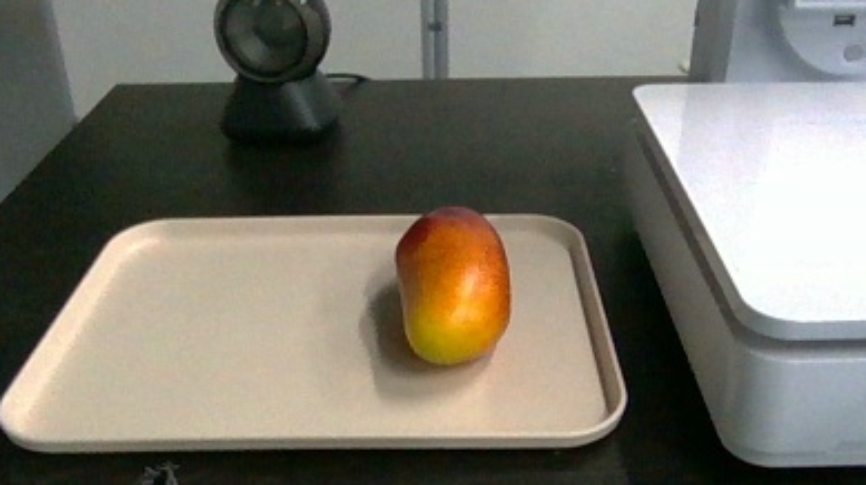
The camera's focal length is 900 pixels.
- Tell me how far the end effector's fingertips are from the dark red mango at (455, 283). Round it.
- 35 cm.
- how much to nudge the hand left or right for the beige tray at (217, 341)
Round it.
- 14 cm to the left.
- Given the gripper's current pointing direction, how far ahead of the fingertips is the beige tray at (217, 341)? Round it.
- 33 cm.
